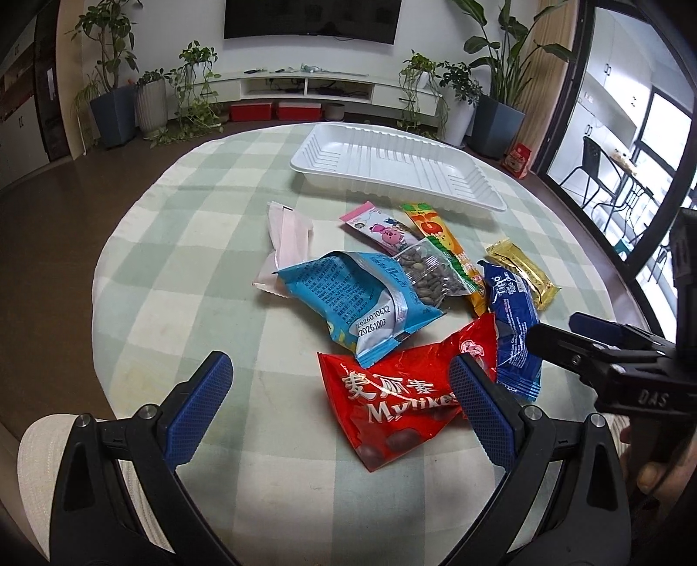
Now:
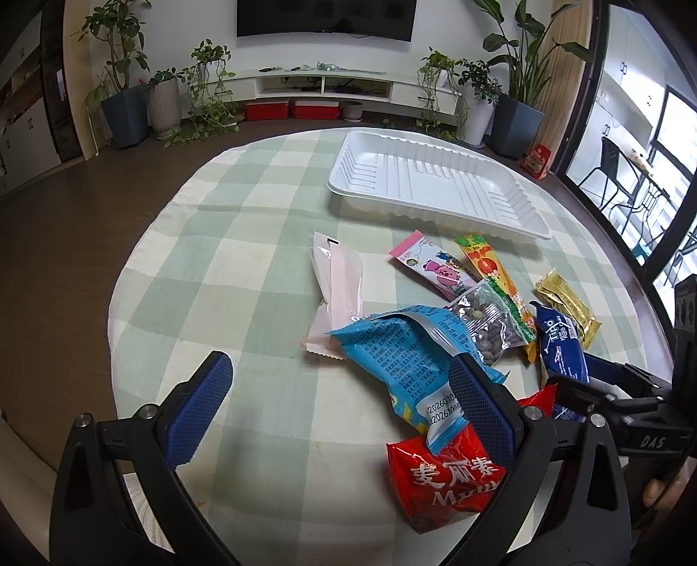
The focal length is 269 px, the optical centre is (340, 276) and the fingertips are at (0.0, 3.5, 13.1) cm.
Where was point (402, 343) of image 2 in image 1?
[337, 277]
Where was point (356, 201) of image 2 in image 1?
[315, 179]
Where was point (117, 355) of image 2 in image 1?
[99, 305]
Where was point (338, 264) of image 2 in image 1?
[289, 224]
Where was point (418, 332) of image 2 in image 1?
[350, 265]
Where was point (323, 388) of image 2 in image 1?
[270, 324]
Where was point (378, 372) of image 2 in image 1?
[317, 305]
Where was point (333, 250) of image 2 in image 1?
[285, 214]
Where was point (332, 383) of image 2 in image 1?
[279, 320]
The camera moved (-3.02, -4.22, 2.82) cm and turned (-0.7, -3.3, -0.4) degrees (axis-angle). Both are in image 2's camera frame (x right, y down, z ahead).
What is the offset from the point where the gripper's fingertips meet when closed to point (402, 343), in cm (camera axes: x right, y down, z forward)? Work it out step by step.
In image 1: (337, 277)
Lens distortion: small
Corrected for the turn = (337, 277) rotated by (0.7, 3.3, 0.4) degrees = (353, 274)
Parallax in y = 274 - 343 = -69 px
Pixels from centre = 274 - 276 = -2 px
Depth = (focal length * move down - pixels from centre * move ahead) / parallax = (269 * (-4.22) - (-2) * 2.82) / (-69) = (-1135.18 - (-5.64)) / (-69) = -1129.54 / (-69) = 16.4 cm
Right of the camera ≈ 3.9 cm
Down from the camera ≈ 4.2 cm
Offset = (right, down, depth) - fingertips = (3.9, 4.2, 16.4) - (0.0, 3.5, 13.1) = (3.9, 0.7, 3.3) cm
Is that point where the fingertips would close? no
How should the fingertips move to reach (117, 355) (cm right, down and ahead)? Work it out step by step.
In image 1: (99, 305)
Lens distortion: too large to triangulate
Depth ≈ 15.3 cm
Right of the camera ≈ -18.1 cm
Down from the camera ≈ 6.4 cm
Offset = (right, down, depth) - fingertips = (-18.1, 6.4, 15.3) - (0.0, 3.5, 13.1) = (-18.1, 2.9, 2.2) cm
Is that point where the fingertips would close? no
